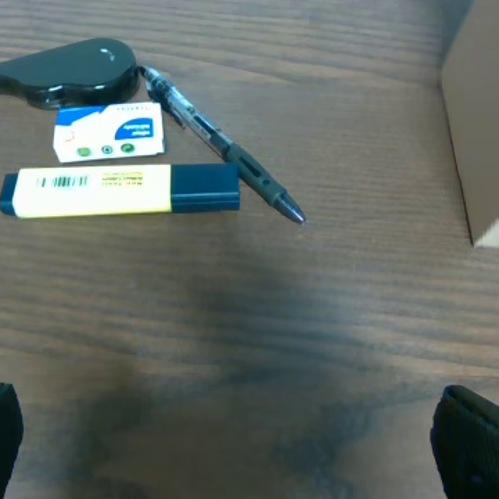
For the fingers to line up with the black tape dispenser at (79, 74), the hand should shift 8 cm to the left.
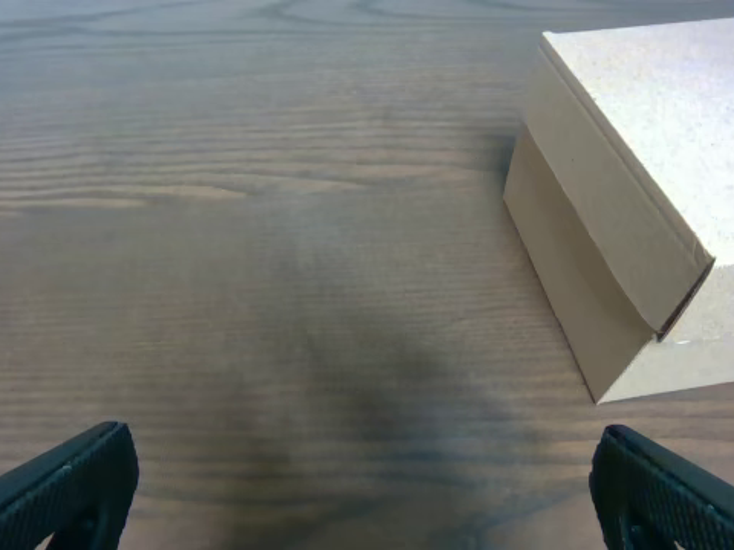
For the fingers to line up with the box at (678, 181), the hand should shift 10 cm to the right.
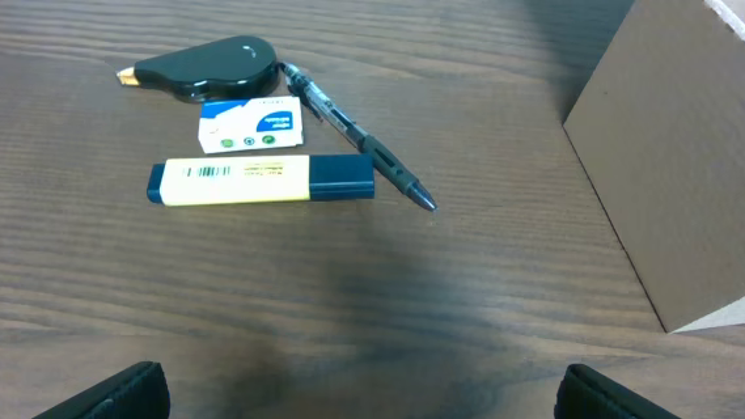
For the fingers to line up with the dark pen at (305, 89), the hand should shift 3 cm to the left.
